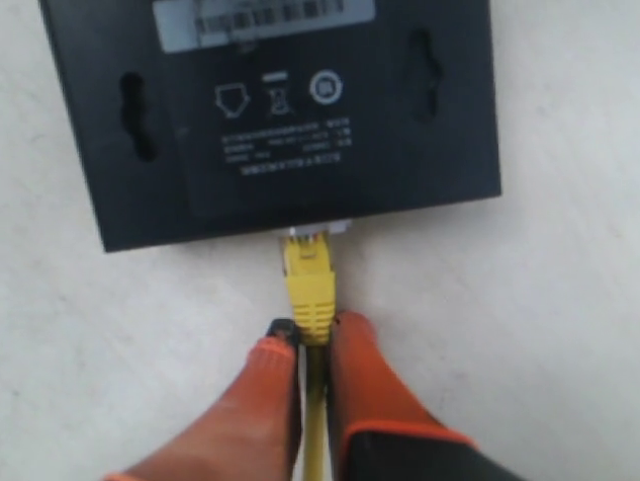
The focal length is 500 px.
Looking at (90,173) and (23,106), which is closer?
(90,173)

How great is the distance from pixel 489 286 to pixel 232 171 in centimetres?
7.6

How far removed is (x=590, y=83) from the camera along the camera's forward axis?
0.390ft

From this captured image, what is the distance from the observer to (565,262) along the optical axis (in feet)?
0.433

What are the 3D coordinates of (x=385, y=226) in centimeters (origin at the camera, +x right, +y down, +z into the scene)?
(1.7, -0.4, 12.8)

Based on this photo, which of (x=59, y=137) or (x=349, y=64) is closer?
(x=349, y=64)

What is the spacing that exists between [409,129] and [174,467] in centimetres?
6.9

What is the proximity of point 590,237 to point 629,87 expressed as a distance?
1.48 inches

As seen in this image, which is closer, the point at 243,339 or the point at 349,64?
the point at 349,64

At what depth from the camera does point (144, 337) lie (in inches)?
5.34

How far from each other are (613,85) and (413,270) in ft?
0.214

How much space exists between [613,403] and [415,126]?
0.348ft

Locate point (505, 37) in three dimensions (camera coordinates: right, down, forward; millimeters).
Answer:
(43, -47, 115)

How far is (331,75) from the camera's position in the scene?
92 millimetres

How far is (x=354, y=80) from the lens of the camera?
0.303 ft

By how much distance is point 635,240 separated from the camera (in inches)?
5.15

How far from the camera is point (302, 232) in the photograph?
10.8cm

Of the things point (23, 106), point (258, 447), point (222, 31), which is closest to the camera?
point (258, 447)

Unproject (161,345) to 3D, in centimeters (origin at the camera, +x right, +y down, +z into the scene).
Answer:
(-4.3, 2.8, 13.6)

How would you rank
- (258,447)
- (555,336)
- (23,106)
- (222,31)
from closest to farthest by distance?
(258,447), (222,31), (23,106), (555,336)

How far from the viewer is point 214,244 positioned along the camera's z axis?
12.8 cm

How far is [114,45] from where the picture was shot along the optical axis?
0.089 meters

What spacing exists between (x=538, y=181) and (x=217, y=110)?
81mm
